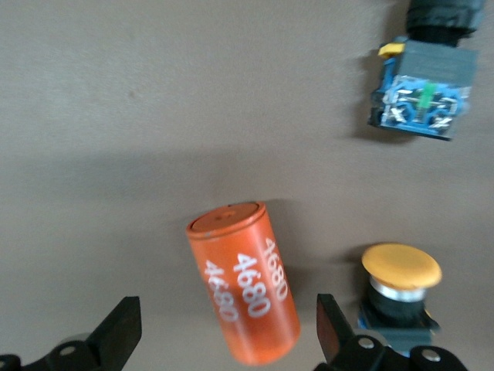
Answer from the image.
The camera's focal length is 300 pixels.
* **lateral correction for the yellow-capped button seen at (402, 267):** right
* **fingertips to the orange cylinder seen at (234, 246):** 3.6 cm
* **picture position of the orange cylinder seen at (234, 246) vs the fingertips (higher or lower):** higher
